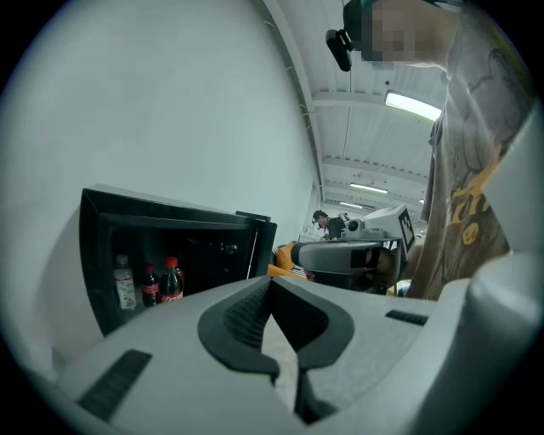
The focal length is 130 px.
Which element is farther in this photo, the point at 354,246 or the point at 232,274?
the point at 232,274

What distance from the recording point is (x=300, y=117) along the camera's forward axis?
1.59 metres

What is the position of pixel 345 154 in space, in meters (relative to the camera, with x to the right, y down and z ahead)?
(1.751, -1.505, 2.670)

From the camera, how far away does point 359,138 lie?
1986 mm

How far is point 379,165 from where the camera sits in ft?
8.42

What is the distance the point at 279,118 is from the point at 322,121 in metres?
1.32

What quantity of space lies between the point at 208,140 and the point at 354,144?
287.7cm

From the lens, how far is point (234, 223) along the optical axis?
0.935ft

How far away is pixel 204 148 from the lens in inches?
22.15

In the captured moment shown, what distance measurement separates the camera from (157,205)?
12.8cm

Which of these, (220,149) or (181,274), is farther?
(220,149)

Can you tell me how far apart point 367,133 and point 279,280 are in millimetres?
2872

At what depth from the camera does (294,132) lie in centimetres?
151.8

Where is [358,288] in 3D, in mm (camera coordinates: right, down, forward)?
(110, 93, 134)

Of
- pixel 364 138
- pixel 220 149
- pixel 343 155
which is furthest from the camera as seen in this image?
pixel 343 155

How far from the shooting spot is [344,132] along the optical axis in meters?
1.98

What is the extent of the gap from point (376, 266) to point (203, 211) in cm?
26.5
